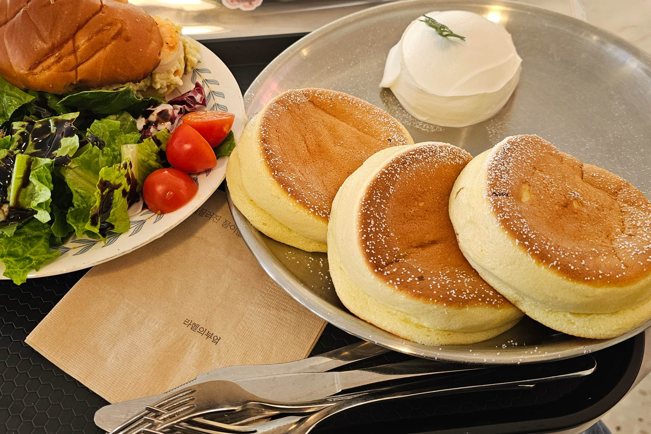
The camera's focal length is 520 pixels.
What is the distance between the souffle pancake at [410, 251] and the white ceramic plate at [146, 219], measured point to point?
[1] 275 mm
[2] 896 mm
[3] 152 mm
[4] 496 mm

[3] 152 mm

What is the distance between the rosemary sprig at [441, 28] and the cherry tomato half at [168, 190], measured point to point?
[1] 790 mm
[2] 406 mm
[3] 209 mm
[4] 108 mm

[3] 209 mm

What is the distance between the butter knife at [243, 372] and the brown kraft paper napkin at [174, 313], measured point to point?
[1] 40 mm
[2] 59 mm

[2] 59 mm

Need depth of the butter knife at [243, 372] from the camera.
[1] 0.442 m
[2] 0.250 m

[2] 0.250 m

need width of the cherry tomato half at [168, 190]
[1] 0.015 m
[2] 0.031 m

[2] 0.031 m

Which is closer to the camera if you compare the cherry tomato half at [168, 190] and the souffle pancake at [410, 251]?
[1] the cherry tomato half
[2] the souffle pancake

[2] the souffle pancake

